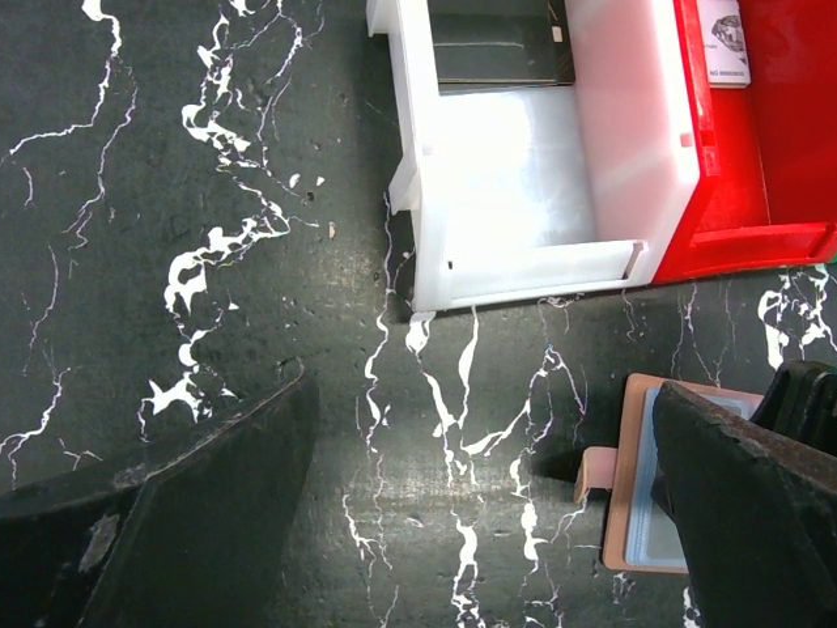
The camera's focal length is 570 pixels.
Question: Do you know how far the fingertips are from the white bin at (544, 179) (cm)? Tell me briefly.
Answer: 18.0 cm in a straight line.

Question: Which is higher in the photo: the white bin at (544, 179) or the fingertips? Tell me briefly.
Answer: The white bin at (544, 179) is higher in the photo.

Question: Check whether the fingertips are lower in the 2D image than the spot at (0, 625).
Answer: No.

